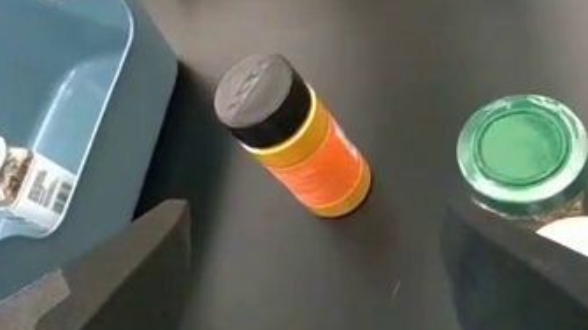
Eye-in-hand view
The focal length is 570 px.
Still short of the green-lidded spice jar at <523, 155> after the jaws advance 5 centimetres straight ahead?
Options: No | Yes

Yes

Would a move to the left bring the gripper in line with the black lid at <262, 100>?
Options: Yes | No

Yes

7 centimetres forward along the gripper axis — would that still leave it short of the black lid at <262, 100>?
Options: No | Yes

Yes

Which side of the fingers is the green-lidded spice jar at <523, 155> on, and how far over?
Options: 8 centimetres to the left | 8 centimetres to the right

8 centimetres to the right

